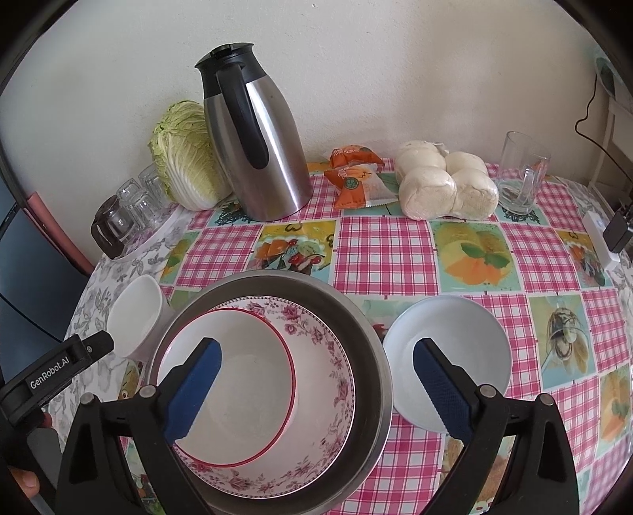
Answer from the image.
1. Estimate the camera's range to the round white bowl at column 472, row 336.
0.177 meters.
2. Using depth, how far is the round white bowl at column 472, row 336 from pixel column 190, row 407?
0.214 meters.
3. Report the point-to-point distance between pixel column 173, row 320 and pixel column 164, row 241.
0.267 meters.
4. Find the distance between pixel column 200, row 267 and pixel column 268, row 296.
0.183 meters.
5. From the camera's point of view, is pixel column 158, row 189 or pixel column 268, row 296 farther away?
Pixel column 158, row 189.
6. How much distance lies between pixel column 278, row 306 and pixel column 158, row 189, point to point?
0.423 meters.
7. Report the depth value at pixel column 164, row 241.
0.414 meters.
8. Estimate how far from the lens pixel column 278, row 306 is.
0.213 meters.
